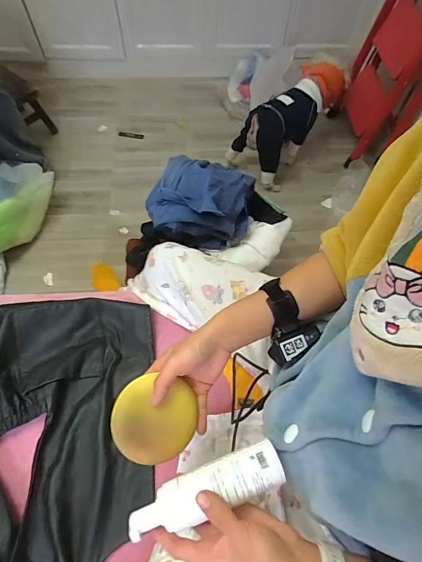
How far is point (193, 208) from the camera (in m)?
0.861
